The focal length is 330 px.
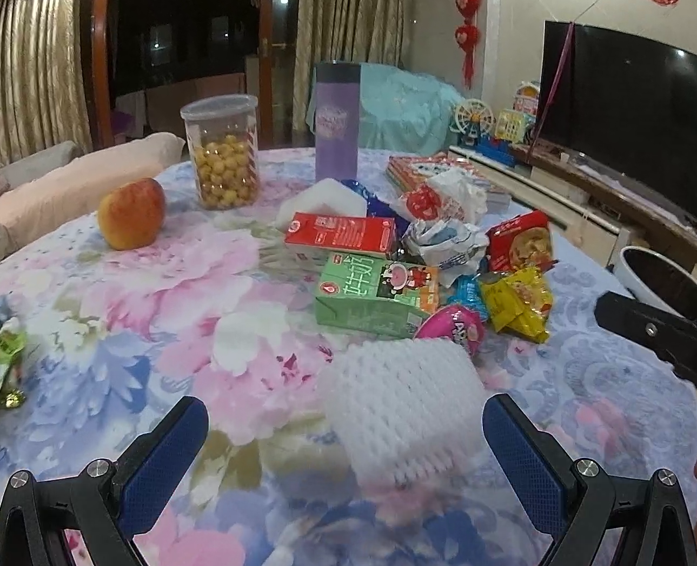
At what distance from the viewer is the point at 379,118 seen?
67.71 inches

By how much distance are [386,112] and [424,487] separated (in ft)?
6.52

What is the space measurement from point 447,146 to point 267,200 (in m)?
1.76

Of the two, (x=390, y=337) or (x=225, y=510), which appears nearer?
(x=225, y=510)

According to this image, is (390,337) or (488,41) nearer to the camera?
(390,337)

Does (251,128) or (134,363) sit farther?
(251,128)

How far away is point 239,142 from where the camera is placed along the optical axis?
0.38 metres

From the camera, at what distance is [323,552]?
11.3 centimetres

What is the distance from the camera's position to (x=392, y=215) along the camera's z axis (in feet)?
1.01

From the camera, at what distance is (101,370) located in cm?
18.8

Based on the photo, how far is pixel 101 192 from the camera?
1.15 meters

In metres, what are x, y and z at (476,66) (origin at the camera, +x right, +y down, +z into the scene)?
(0.833, -1.425, 1.725)

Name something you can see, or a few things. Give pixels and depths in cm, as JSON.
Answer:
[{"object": "pink round pack", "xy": [451, 323], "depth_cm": 20.4}, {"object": "red carton", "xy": [339, 231], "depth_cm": 25.9}, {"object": "yellow packet", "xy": [519, 301], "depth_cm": 21.1}, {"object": "tablecloth", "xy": [105, 293], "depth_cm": 25.5}, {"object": "purple bottle", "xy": [336, 120], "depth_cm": 41.4}, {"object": "green carton", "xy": [374, 293], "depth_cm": 23.4}]

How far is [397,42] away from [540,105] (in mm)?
1597

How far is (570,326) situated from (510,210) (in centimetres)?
27.9

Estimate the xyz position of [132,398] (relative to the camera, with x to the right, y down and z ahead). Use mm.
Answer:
(-141, 73, 174)

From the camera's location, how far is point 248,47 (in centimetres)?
269.8

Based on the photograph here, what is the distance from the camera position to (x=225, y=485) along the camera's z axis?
0.451ft
